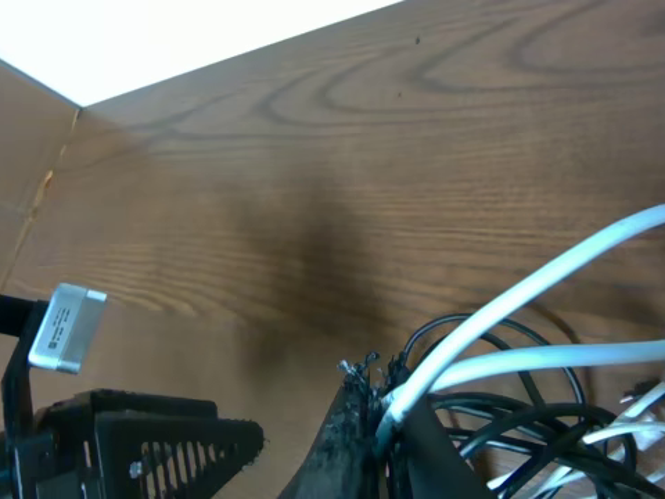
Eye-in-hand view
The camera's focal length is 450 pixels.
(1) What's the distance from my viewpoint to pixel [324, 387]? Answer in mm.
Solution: Pixel [324, 387] sits about 354 mm away.
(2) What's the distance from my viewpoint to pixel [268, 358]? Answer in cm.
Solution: Pixel [268, 358] sits about 39.7 cm away.
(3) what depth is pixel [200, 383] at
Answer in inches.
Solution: I'd say 17.1 in.
